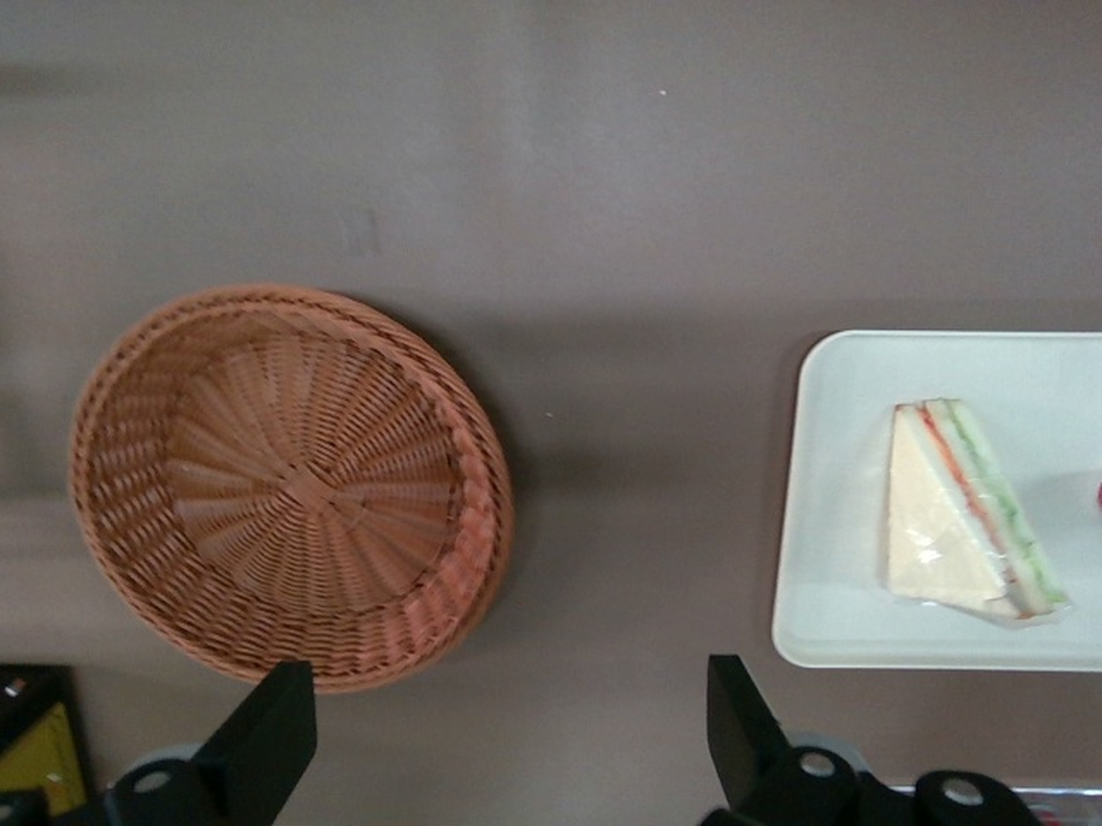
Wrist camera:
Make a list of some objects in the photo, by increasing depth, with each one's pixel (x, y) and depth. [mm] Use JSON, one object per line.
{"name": "white rectangular tray", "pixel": [1039, 396], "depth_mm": 457}
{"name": "brown wicker basket", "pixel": [266, 475], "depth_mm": 481}
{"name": "black and yellow box", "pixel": [42, 742], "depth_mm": 513}

